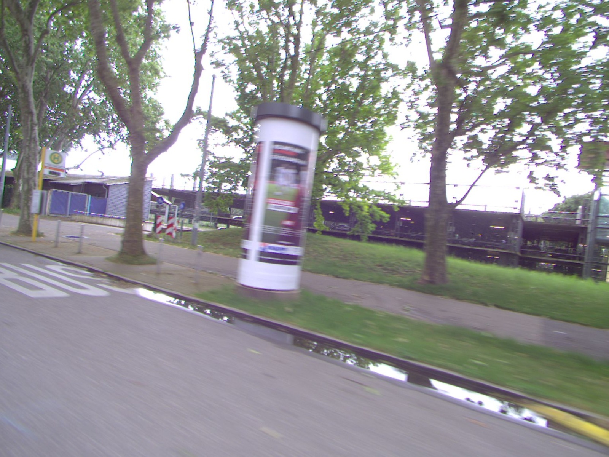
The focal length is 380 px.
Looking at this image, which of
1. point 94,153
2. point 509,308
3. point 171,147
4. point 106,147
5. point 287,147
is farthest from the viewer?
point 106,147

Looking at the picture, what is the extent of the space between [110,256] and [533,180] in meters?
15.9

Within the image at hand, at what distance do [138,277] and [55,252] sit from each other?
4993 millimetres

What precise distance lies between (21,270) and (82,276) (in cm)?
115

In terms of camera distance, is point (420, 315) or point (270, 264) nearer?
point (270, 264)

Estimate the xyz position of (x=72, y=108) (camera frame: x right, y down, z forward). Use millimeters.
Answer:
(-21410, -10698, 36806)

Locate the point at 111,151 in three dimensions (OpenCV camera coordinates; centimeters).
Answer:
(-1982, -764, 4048)

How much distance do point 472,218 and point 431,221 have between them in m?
25.9

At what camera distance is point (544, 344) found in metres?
7.21

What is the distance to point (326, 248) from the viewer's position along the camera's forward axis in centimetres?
2059

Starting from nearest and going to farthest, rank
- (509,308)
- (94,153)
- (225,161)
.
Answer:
1. (509,308)
2. (225,161)
3. (94,153)

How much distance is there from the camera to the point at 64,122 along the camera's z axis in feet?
125

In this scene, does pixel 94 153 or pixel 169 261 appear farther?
pixel 94 153

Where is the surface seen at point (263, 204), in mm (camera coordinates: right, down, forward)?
(-872, -497, 8235)

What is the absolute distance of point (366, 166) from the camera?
23.6 metres

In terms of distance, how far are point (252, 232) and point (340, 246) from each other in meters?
13.3

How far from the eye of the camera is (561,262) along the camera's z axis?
35.1 m

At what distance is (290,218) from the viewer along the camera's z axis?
823cm

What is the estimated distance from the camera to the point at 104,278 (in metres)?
9.37

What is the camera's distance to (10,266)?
914 cm

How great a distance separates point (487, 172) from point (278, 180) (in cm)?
858

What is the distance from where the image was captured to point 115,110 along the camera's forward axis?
11581 millimetres

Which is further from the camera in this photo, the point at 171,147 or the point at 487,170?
the point at 487,170
